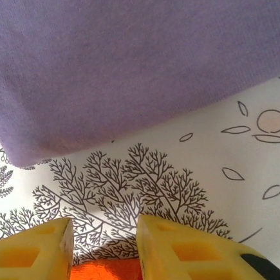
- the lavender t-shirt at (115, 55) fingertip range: 0.061 m
